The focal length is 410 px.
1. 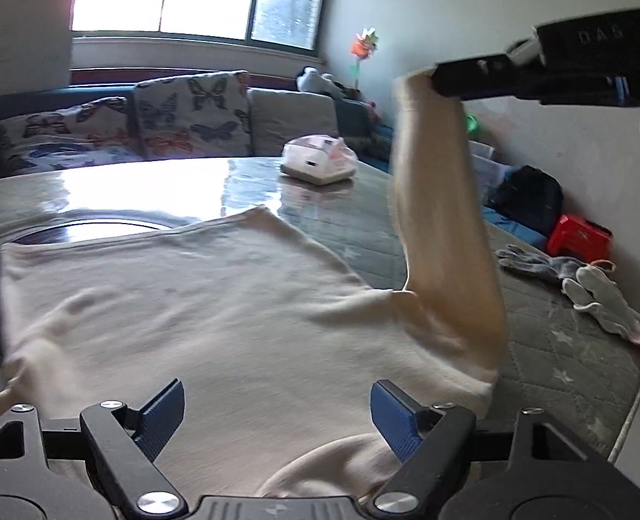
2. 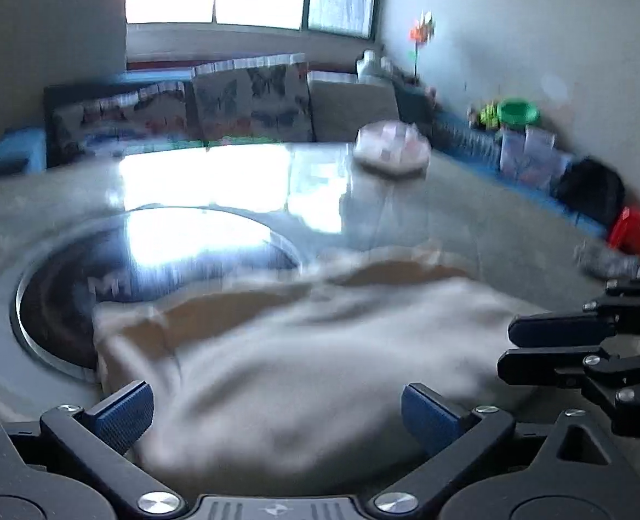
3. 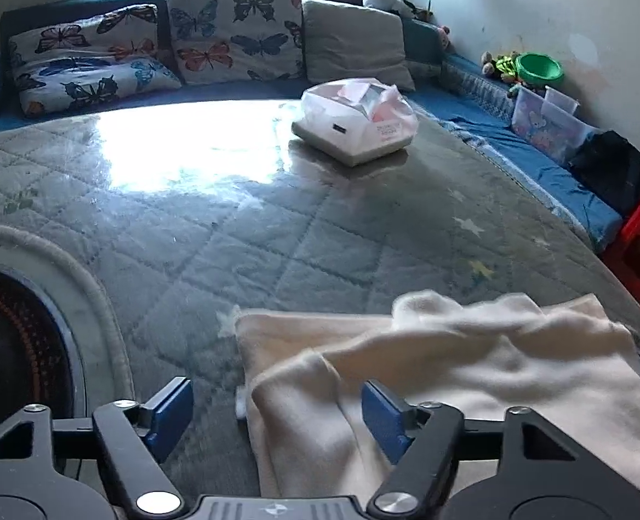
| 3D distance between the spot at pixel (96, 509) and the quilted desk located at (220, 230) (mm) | 236 |
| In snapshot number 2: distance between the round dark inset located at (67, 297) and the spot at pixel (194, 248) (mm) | 118 |
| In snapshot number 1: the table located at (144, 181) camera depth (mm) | 527 |
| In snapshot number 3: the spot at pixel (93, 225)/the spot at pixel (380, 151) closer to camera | spot at pixel (93, 225) |
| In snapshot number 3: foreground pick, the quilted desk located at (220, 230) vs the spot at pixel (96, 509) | spot at pixel (96, 509) |
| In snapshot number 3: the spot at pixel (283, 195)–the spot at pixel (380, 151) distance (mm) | 136 |
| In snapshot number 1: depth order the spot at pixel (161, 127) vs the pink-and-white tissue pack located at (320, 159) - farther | spot at pixel (161, 127) |
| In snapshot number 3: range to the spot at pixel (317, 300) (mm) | 242 |
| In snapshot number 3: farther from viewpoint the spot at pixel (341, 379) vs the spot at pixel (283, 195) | spot at pixel (283, 195) |
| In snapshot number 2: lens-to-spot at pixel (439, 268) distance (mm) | 312 |
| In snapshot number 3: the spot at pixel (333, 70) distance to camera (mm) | 1766 |
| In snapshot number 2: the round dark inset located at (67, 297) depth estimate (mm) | 260 |
